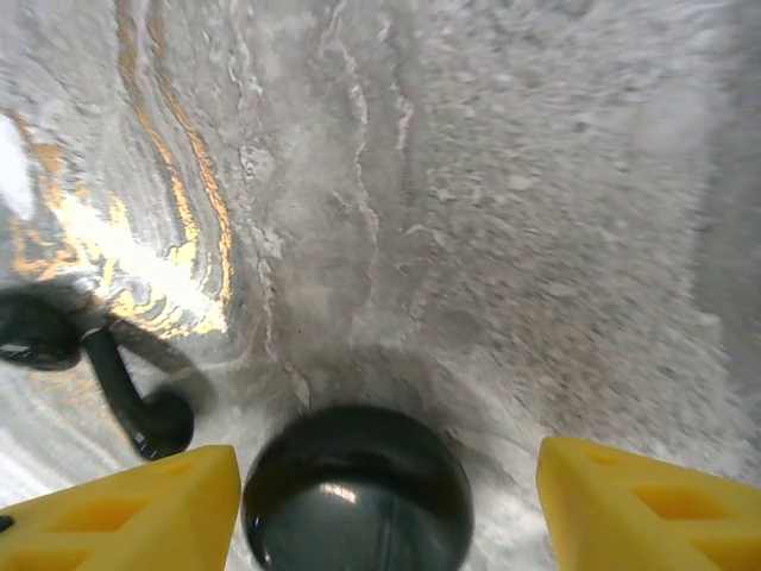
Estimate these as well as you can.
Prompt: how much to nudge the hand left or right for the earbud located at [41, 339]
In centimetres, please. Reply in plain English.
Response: 7 centimetres to the left, roughly.

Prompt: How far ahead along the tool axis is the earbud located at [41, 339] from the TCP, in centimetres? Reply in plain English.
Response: Something like 1 centimetre.

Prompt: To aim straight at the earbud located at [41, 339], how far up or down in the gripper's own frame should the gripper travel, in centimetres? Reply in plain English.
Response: Approximately 2 centimetres up.

